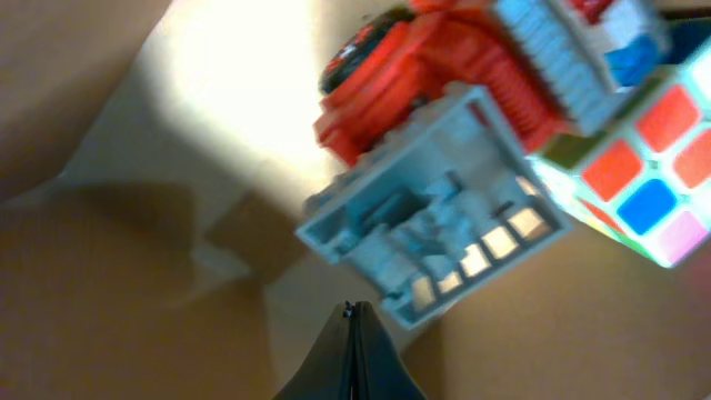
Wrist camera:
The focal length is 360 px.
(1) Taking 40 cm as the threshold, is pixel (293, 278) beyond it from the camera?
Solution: No.
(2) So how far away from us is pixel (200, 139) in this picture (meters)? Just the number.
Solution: 0.143
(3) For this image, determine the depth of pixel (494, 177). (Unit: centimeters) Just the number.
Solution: 8.5
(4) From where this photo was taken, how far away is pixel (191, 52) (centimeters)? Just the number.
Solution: 13.2
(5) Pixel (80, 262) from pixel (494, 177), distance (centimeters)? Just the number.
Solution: 13.9
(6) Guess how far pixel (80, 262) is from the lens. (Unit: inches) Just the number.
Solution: 5.0
